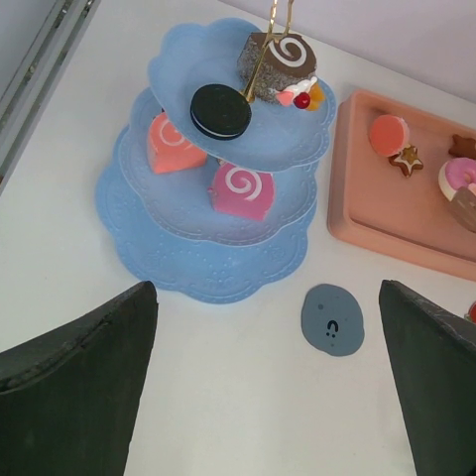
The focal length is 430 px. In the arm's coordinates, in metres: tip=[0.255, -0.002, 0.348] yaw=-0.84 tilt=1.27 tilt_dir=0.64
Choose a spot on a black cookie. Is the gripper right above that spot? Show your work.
Black cookie: pixel (219, 108)
Going straight down, the gripper lands at: (183, 370)
Error right in the picture ≈ -0.004 m
Error up in the picture ≈ 0.171 m
Picture right, in the arm's axes = (cos(yaw), sin(yaw)) = (cos(-0.84), sin(-0.84)) = (0.667, -0.745)
Picture up, in the arm's axes = (-sin(yaw), cos(yaw)) = (0.745, 0.667)
Move = error right · picture right + error up · picture up = -0.004 · (0.667, -0.745) + 0.171 · (0.745, 0.667) = (0.125, 0.117) m
New position = tip + move = (0.255, -0.002) + (0.125, 0.117) = (0.380, 0.115) m
Distance to move = √(0.125² + 0.117²) = 0.171 m
Lined up (within 0.02 m)? 0.171 ≥ 0.02, so no
